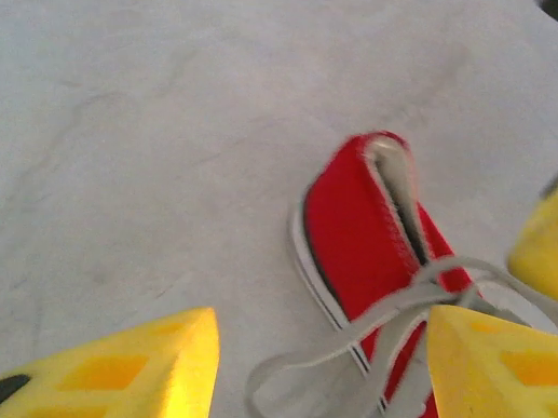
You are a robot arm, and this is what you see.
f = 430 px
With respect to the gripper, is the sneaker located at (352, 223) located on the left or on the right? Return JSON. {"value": "right"}
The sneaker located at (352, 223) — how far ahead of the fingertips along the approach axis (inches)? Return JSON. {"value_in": 3.0}
